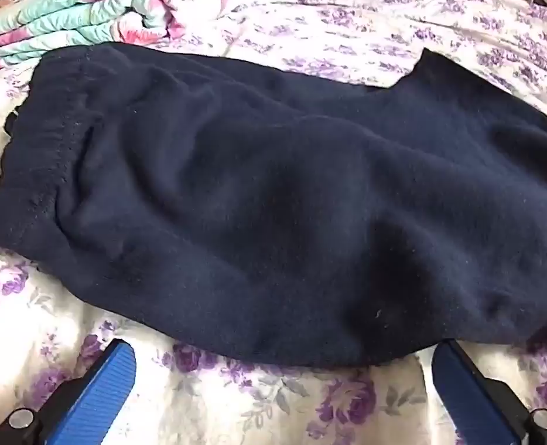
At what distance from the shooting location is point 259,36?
426 millimetres

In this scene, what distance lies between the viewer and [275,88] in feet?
0.786

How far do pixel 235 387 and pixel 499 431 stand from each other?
0.085 meters

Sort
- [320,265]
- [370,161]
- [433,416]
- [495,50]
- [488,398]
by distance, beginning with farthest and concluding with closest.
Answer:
[495,50] → [370,161] → [320,265] → [433,416] → [488,398]

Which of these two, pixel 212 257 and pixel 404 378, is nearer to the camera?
pixel 404 378

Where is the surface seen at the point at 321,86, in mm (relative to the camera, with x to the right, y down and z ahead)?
(36, -103, 259)

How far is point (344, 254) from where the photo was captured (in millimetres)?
135

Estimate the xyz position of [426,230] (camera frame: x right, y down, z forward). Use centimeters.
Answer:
(6.4, 0.3, 14.2)

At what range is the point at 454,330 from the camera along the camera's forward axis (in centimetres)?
11.2

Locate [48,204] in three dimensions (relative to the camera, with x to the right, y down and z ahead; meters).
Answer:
(-0.101, -0.009, 0.139)

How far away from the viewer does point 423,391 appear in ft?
0.358

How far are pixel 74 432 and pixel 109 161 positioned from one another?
115 mm

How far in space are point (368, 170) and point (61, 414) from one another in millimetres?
148

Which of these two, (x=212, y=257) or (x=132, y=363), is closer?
(x=132, y=363)

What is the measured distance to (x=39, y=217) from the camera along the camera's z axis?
0.133 metres

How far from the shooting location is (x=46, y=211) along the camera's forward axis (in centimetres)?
13.7

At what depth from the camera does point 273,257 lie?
0.137 meters

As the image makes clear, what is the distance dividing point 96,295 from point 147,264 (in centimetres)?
2.3

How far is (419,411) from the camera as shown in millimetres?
104

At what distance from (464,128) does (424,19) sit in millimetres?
431

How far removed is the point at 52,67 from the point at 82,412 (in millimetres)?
207

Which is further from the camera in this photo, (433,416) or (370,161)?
(370,161)

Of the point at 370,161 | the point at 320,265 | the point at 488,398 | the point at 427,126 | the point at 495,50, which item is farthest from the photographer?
the point at 495,50
